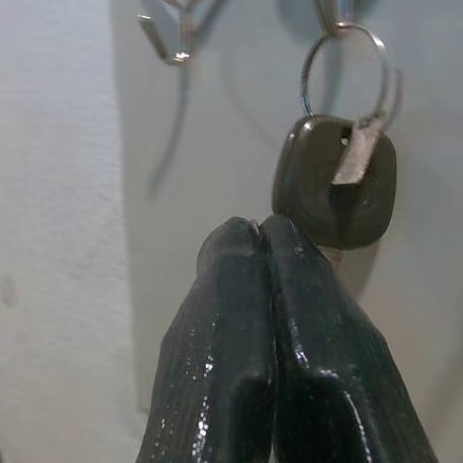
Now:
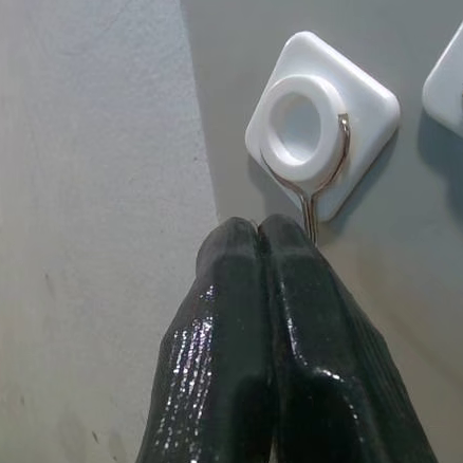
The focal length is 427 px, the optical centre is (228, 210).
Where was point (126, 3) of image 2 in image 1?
out of view
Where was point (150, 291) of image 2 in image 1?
[46, 122]
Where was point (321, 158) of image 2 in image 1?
out of view
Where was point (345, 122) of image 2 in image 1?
out of view
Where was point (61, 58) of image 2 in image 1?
out of view
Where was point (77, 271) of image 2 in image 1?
out of view
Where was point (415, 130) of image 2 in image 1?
out of view
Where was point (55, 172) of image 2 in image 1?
out of view
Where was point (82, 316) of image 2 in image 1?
out of view
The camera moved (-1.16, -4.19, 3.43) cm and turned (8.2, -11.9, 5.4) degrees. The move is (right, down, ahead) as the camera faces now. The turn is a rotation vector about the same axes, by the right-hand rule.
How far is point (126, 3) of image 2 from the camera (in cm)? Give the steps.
Same point in image 1: out of view, so can't triangulate
Estimated depth: about 17.6 cm
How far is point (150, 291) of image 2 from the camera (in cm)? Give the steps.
Same point in image 1: (46, 122)
Lens distortion: small
With the camera's turn undone = (46, 122) rotated by (-8.2, 11.9, -5.4) degrees = (142, 200)
Shift in y = 200 - 291 = -91 px
Pixels from centre = 200 - 210 = -10 px
Depth = (focal length * move down - pixels from centre * move ahead) / shift = (427 * (-4.19) - (-10) * 3.43) / (-91) = (-1789.13 - (-34.3)) / (-91) = -1754.83 / (-91) = 19.3 cm
